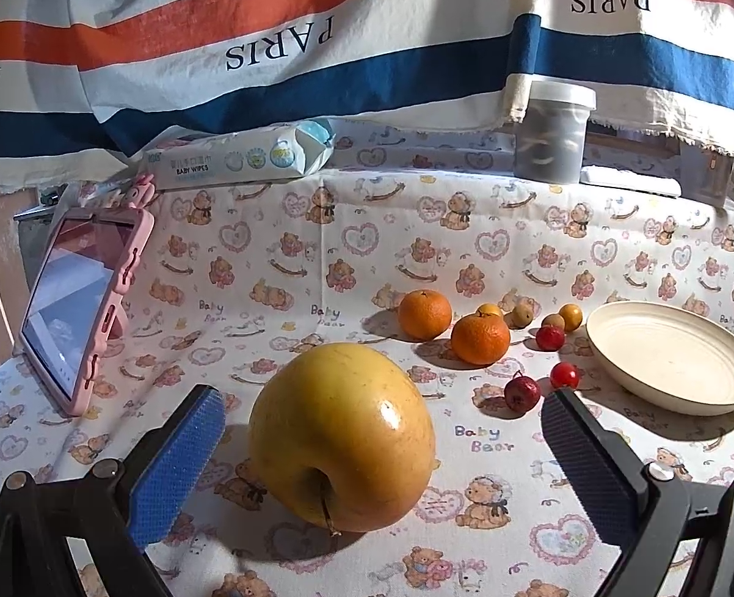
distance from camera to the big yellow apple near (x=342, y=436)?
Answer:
13.4 centimeters
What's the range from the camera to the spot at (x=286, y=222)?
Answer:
36.7 centimeters
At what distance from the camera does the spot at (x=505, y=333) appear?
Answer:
29.9 centimeters
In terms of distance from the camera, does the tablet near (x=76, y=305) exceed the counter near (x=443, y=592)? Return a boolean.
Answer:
true
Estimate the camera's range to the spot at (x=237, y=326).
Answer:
37.7 centimeters
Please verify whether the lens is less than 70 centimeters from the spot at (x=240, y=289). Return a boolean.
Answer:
true
